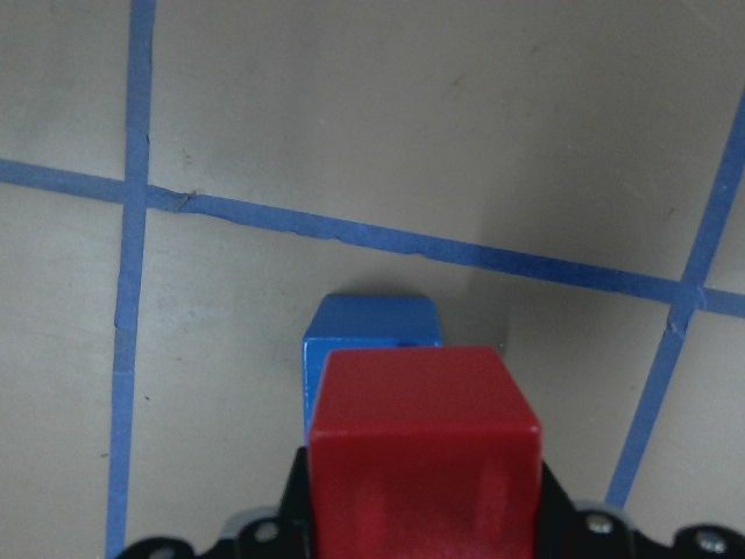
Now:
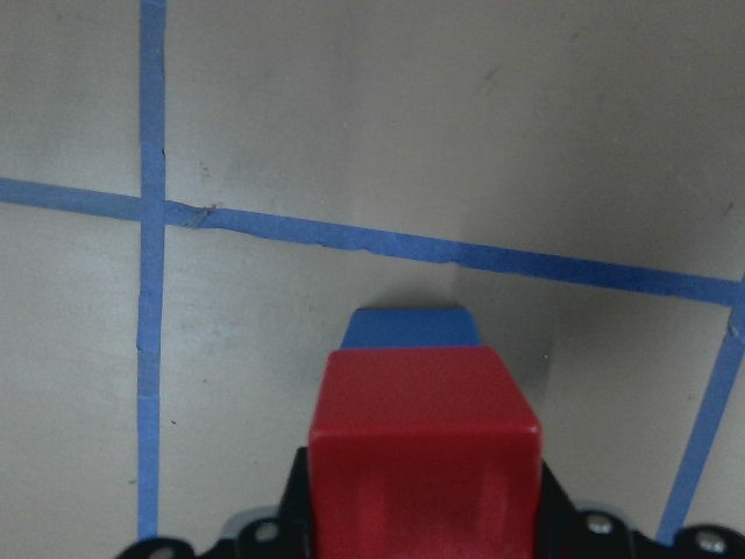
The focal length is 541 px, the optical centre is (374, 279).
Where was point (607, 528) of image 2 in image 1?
on the gripper
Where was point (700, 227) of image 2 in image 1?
[644, 230]
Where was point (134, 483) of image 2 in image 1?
[106, 457]
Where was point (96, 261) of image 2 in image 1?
[78, 240]
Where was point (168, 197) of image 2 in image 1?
[150, 182]
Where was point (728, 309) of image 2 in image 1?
[667, 306]
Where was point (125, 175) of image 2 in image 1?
[109, 159]
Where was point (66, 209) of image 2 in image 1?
[52, 189]
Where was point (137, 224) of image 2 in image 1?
[120, 206]
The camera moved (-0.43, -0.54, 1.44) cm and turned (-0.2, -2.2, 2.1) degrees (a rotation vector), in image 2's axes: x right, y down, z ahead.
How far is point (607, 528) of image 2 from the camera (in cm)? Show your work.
In image 1: it moves with the camera, so can't triangulate
Depth by eye ≈ 10.7 cm
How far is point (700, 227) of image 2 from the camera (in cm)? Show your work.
In image 1: (644, 230)
Lens distortion: small
Without the rotation = (644, 230) rotated by (0.2, 2.2, -2.1) degrees = (668, 217)
Parallax in x = 668 - 700 = -32 px
Pixels from centre = 668 - 374 = 294 px
Depth = (focal length · move right - pixels from centre · move ahead) / parallax = (541 · (-0.43) - 294 · 1.44) / (-32) = (-232.63 - 423.36) / (-32) = -655.99 / (-32) = 20.5 cm
